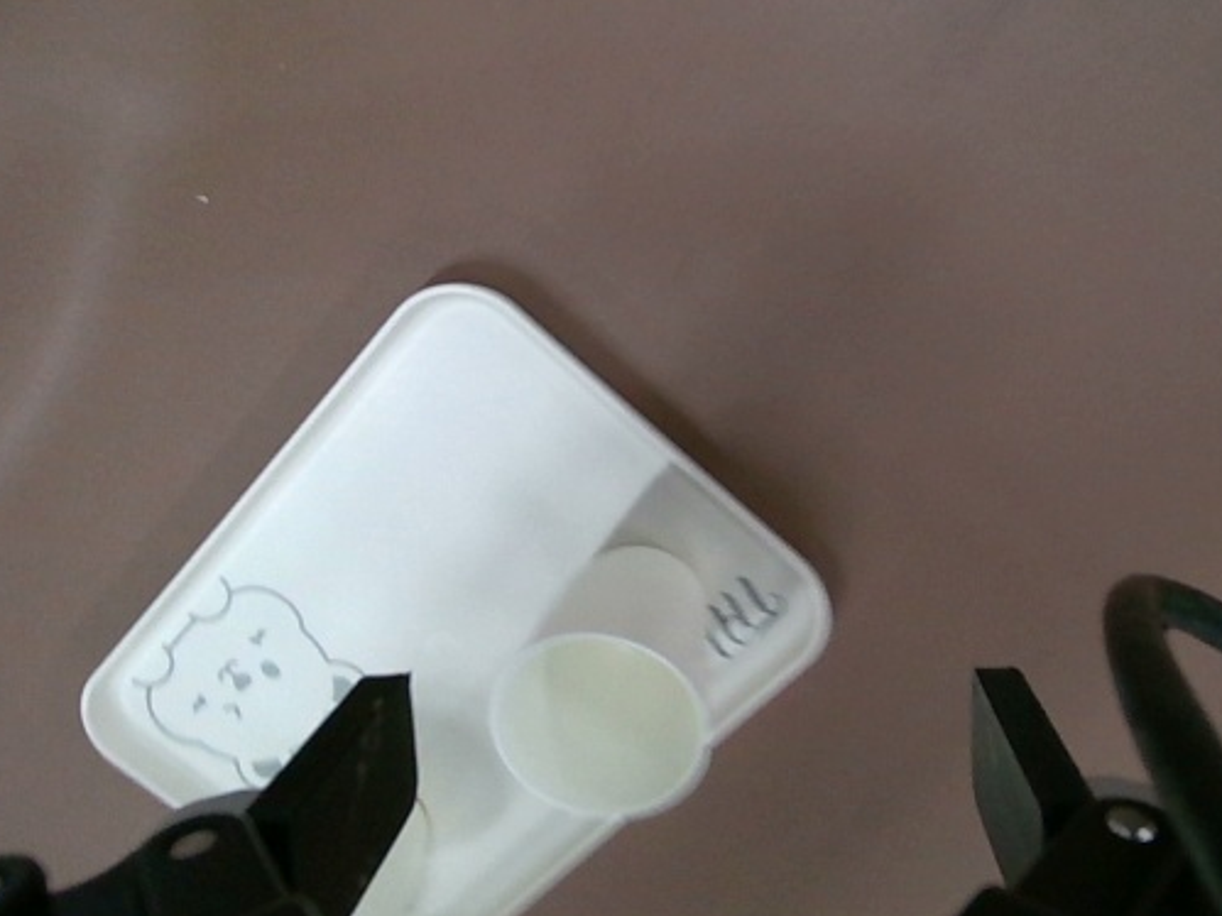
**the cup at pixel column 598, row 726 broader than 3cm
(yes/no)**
Yes

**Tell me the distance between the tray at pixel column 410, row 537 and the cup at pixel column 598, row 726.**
11.7cm

